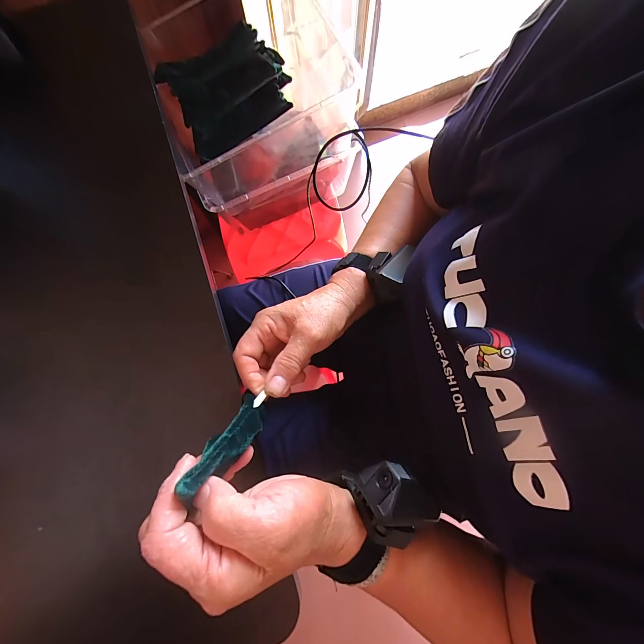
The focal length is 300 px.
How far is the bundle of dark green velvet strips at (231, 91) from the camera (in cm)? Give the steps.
Opposite edges: (183, 117), (283, 59)
Real size ≈ 20.8 cm
Size in pixels = √((283 - 183)² + (117 - 59)²) = 116 px
Distance = focal length × real size / size in pixels = 300 × 20.8 / 116 = 53.8 cm
